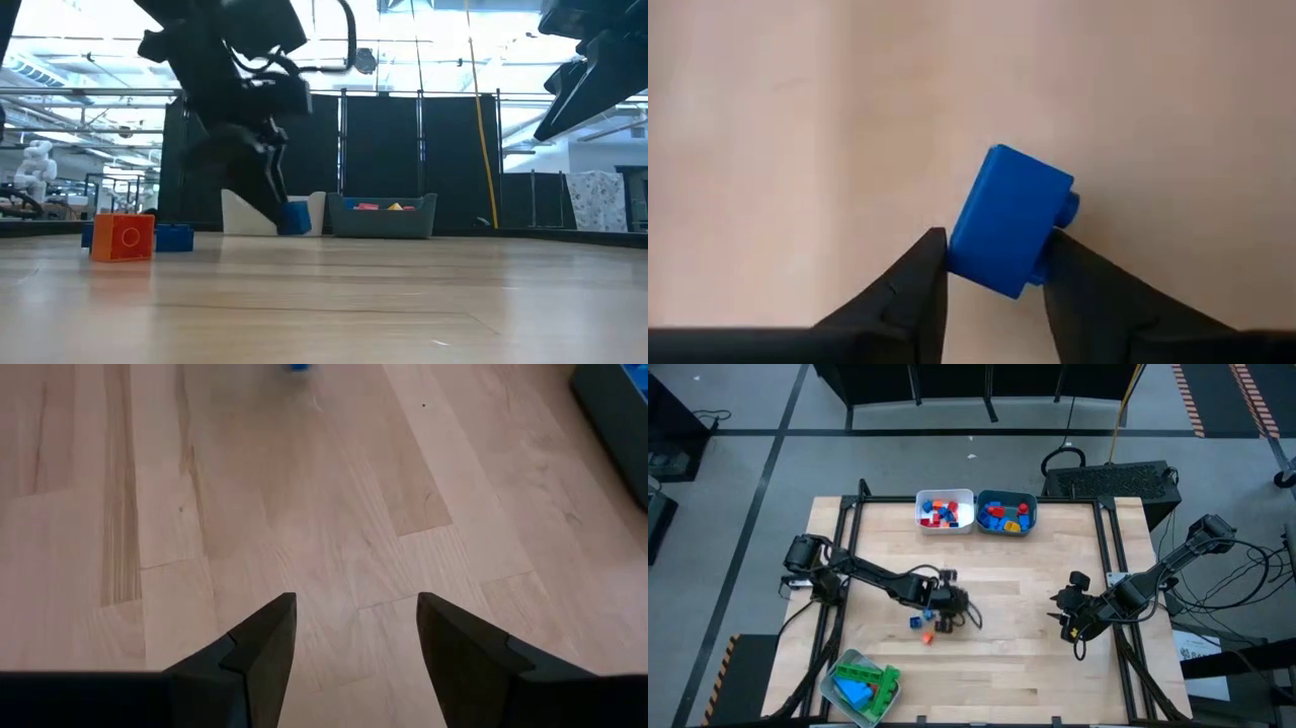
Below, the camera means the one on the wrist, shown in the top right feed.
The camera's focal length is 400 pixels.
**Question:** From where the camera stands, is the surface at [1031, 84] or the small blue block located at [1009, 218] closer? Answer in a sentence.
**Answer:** Weighing the surface at [1031, 84] against the small blue block located at [1009, 218] for camera distance, the nearer is the small blue block located at [1009, 218].

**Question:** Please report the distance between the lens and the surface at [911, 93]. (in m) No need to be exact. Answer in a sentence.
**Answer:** The surface at [911, 93] sits 0.16 metres from the camera.

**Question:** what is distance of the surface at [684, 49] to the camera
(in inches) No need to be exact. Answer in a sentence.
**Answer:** Looking through the camera, the surface at [684, 49] is about 7 inches away.

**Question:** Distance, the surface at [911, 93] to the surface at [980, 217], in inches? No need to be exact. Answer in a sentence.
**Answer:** The surface at [911, 93] and the surface at [980, 217] are 3 inches apart.

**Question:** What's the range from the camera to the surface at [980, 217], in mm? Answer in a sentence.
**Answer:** From where the picture was taken, the surface at [980, 217] is about 97 millimetres away.

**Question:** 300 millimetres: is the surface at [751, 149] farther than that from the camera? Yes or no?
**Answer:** no

